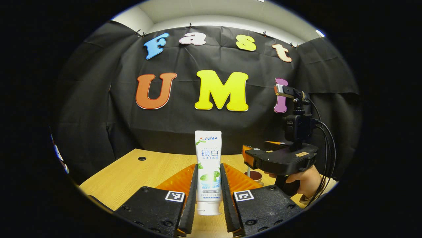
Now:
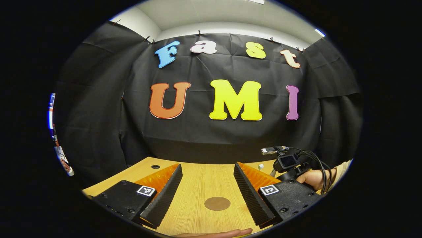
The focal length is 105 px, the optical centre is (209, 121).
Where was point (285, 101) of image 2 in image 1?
[273, 93]
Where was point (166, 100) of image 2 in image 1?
[152, 91]
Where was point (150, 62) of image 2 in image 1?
[138, 54]
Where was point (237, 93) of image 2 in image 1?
[223, 83]
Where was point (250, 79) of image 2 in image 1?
[237, 70]
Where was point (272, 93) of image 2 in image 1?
[259, 84]
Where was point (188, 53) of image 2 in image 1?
[177, 44]
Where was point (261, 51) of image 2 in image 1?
[252, 44]
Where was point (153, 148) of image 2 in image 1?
[140, 140]
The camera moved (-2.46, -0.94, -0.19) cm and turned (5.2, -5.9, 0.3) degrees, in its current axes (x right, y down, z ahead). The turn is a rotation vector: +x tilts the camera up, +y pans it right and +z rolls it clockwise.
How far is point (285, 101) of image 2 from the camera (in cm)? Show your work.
In image 1: (273, 93)
Lens distortion: too large to triangulate
Estimated depth ≈ 61.4 cm
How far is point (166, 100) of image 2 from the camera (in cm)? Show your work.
In image 1: (152, 91)
Lens distortion: too large to triangulate
Estimated depth ≈ 63.7 cm
